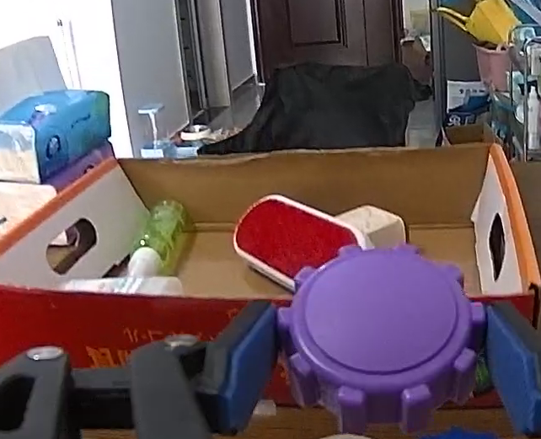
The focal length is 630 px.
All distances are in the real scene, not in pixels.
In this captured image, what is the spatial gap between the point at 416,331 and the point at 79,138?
0.509 metres

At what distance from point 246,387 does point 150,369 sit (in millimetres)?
21

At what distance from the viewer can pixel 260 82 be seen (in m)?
4.909

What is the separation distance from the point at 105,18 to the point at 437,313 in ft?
9.436

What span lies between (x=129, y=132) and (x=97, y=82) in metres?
0.293

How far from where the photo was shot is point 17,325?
348 millimetres

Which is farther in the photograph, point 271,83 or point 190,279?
point 271,83

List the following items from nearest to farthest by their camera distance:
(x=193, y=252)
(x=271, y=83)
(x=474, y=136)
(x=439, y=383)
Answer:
1. (x=439, y=383)
2. (x=193, y=252)
3. (x=271, y=83)
4. (x=474, y=136)

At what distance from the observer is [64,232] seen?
1.500 ft

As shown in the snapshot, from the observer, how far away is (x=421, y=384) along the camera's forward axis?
0.411 ft

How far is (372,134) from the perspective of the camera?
170.8 cm

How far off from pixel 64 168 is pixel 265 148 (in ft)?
4.243

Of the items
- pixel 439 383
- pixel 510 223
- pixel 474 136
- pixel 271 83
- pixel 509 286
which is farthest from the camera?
pixel 474 136

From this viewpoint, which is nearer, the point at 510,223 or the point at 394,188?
the point at 510,223

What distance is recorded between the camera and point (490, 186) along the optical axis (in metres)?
0.438

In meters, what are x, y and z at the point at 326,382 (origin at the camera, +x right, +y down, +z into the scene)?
(0.011, 0.035, 0.130)

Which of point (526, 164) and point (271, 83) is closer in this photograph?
point (526, 164)

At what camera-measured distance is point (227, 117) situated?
3.916 metres

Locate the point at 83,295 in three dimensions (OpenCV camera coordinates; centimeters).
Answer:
(-9.9, 4.0, 32.0)

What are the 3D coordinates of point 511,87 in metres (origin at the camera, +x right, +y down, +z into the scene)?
(0.919, -0.507, 2.252)

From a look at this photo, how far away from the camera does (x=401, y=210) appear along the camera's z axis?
498 mm

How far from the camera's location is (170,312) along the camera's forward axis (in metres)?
0.311

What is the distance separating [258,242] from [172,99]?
315.1 cm
